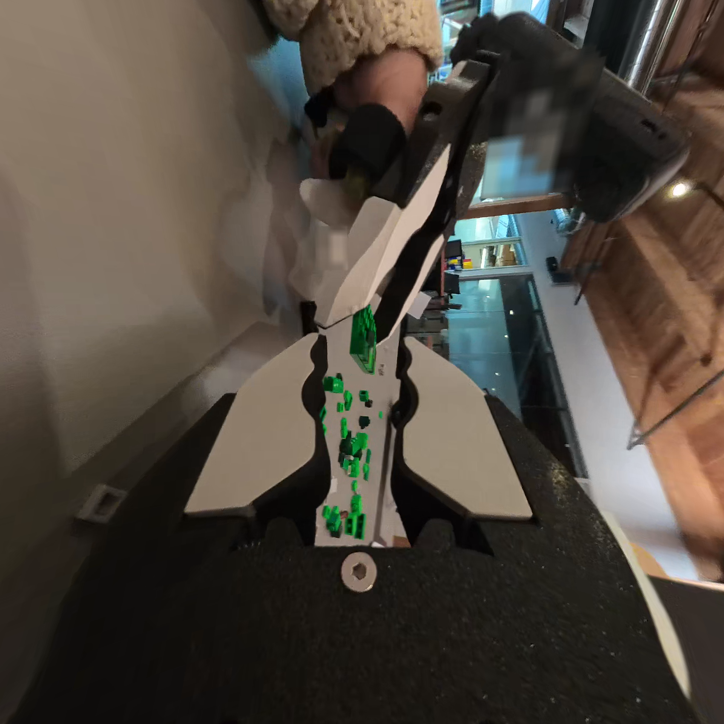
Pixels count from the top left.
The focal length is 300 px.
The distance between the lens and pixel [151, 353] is 9.3 cm.
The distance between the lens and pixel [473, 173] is 16.4 cm.
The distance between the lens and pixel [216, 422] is 8.3 cm.
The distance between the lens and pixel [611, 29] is 326.8 cm.
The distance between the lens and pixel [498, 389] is 446.7 cm.
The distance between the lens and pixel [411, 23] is 14.7 cm.
